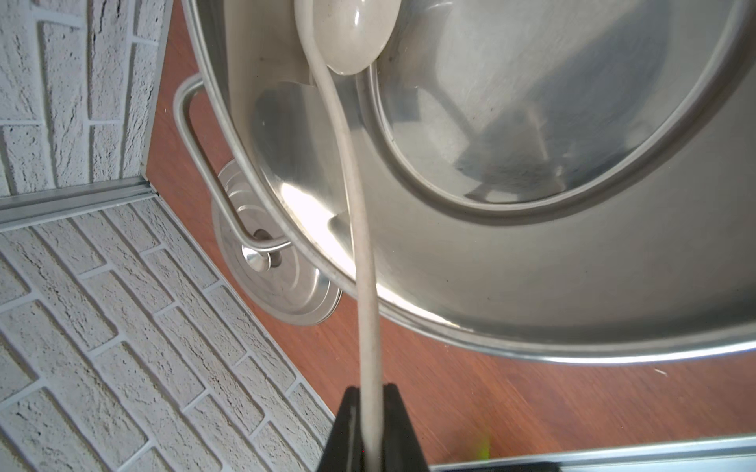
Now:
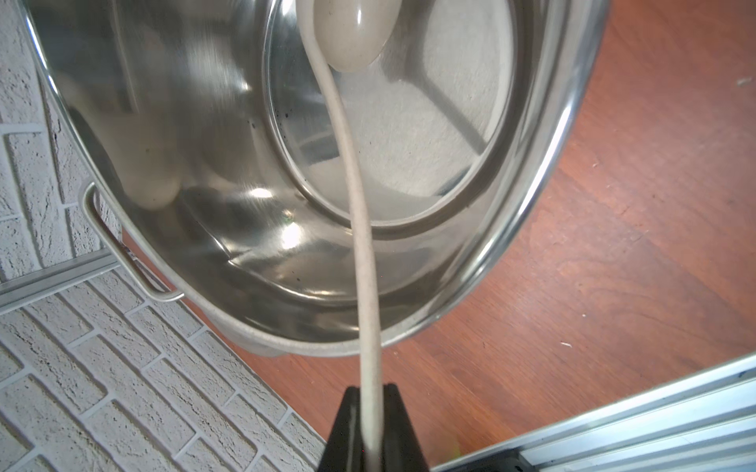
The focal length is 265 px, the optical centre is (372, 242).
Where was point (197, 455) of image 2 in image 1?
[205, 411]
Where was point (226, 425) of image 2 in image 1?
[235, 386]
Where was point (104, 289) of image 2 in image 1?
[120, 223]
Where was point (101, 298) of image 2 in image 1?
[116, 232]
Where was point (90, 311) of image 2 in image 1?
[104, 244]
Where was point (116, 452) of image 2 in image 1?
[124, 397]
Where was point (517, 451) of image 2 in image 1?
[558, 466]
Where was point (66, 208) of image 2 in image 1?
[92, 125]
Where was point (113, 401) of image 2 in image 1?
[124, 343]
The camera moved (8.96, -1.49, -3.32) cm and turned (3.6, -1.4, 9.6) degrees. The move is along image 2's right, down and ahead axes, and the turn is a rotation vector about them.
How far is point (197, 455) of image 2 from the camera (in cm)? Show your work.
Match in image 1: (205, 411)
Lens distortion: small, but non-square pixels can throw off triangulation
Depth by eye ≈ 47.0 cm
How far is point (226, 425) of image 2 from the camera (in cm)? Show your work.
Match in image 1: (235, 386)
Lens distortion: small, but non-square pixels can throw off triangulation
Depth by eye ≈ 51.7 cm
